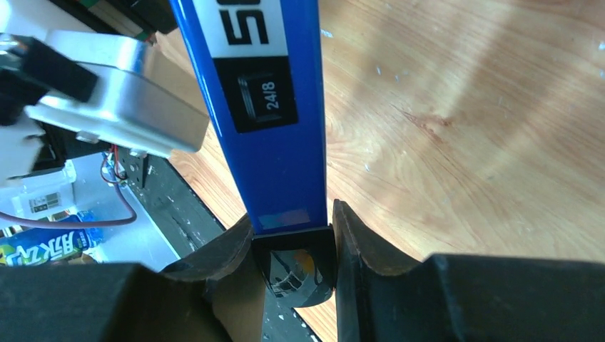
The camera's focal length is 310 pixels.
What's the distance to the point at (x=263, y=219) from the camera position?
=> about 3.9 in
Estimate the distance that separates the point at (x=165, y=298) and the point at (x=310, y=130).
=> about 2.0 in
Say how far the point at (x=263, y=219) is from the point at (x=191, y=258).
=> about 1.1 in
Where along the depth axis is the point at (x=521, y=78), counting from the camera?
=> about 4.7 in
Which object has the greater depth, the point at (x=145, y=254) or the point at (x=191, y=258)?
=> the point at (x=145, y=254)
